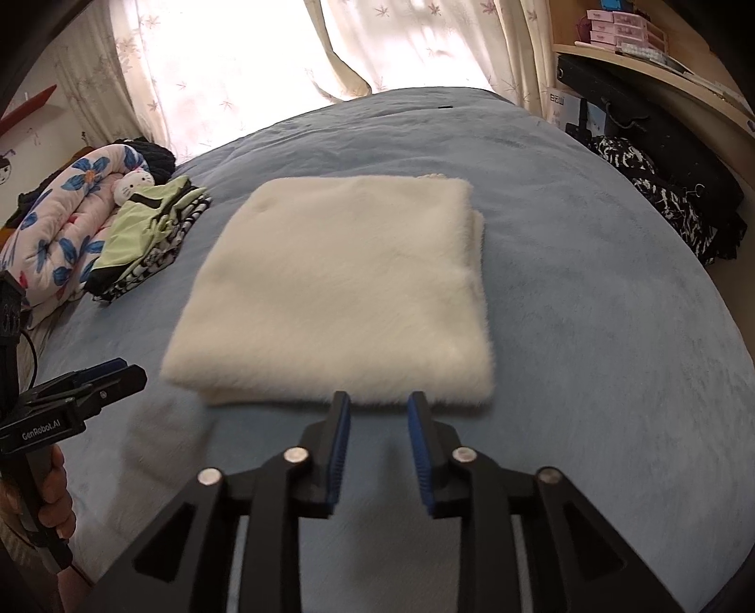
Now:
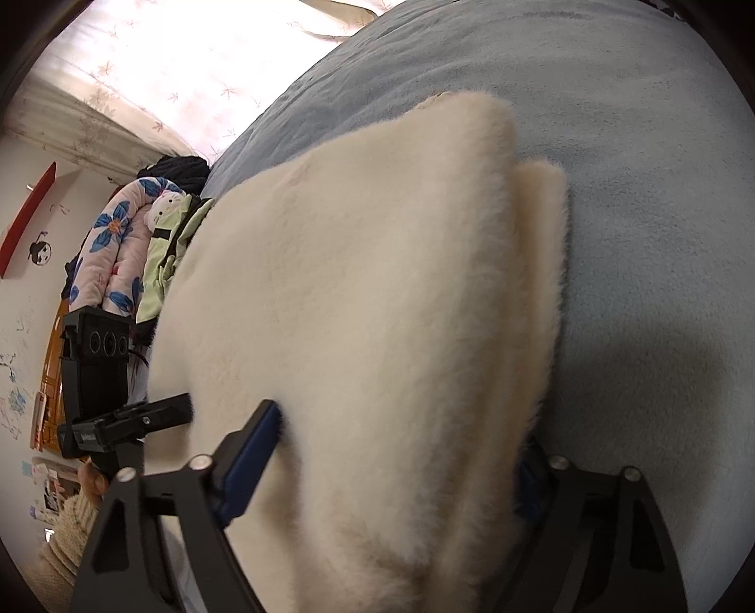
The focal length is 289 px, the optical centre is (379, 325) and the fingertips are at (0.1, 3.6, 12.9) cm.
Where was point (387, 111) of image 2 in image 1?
[391, 172]
